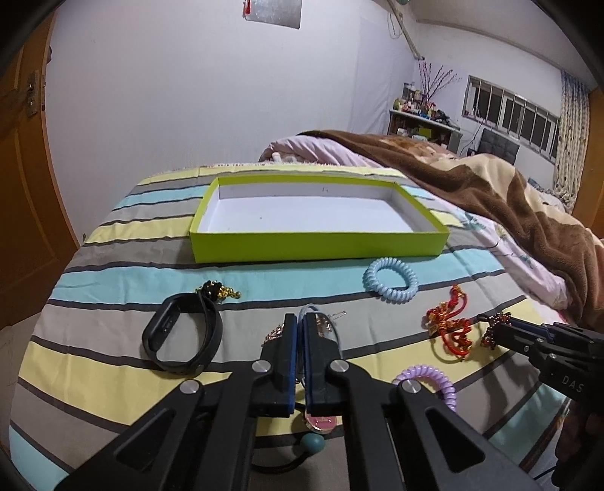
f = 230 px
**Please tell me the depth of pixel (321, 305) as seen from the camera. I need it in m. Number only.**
0.184

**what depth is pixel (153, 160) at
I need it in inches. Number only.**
38.5

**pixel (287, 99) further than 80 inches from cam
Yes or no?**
No.

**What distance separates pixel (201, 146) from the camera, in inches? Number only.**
43.9

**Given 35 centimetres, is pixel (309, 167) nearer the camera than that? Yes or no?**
No.

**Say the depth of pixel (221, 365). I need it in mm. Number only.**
137

